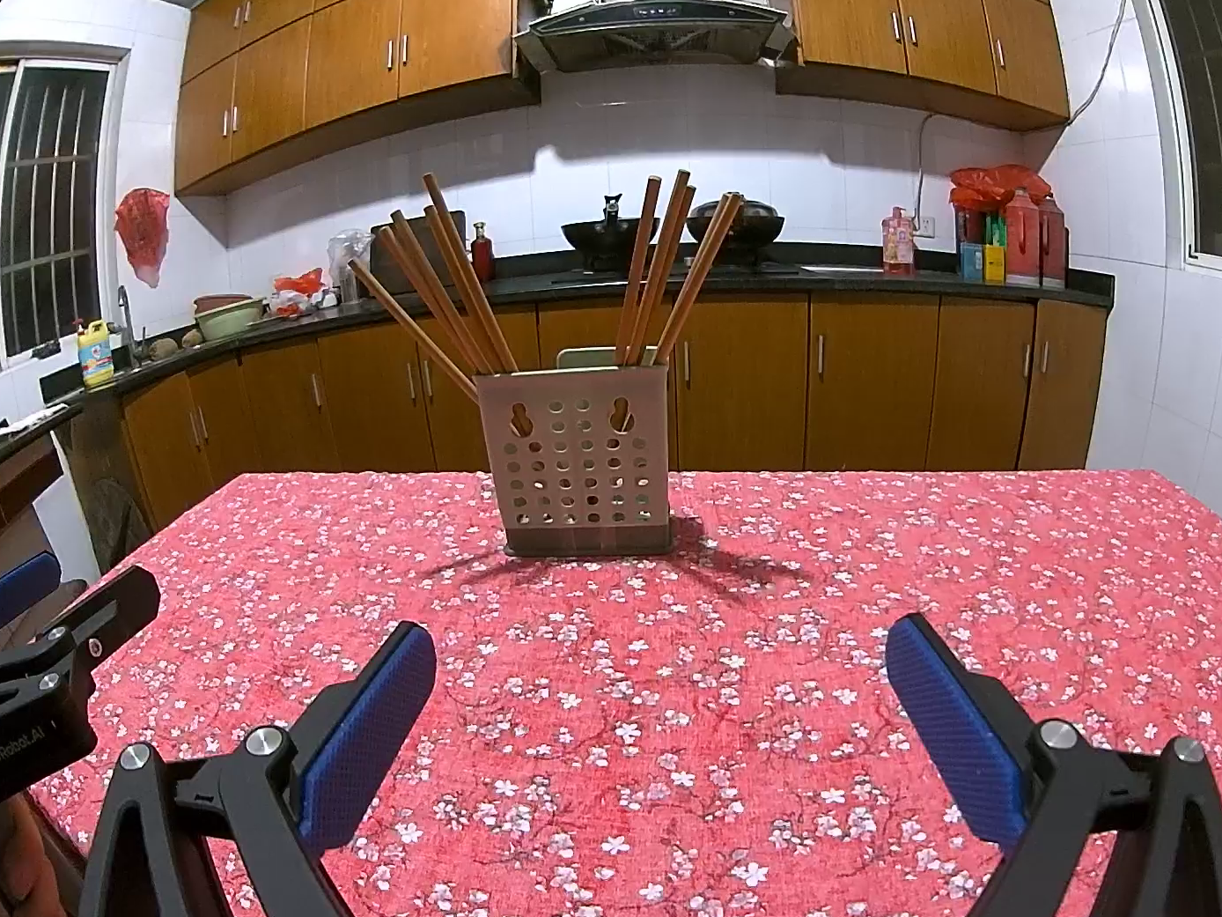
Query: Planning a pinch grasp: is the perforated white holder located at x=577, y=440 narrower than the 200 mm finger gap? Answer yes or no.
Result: yes
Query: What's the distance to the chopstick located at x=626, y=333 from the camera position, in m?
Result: I'd say 0.329 m.
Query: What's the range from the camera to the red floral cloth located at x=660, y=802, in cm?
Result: Around 20.4 cm.
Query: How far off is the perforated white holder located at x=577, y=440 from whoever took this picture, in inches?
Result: Depth: 14.4 in.
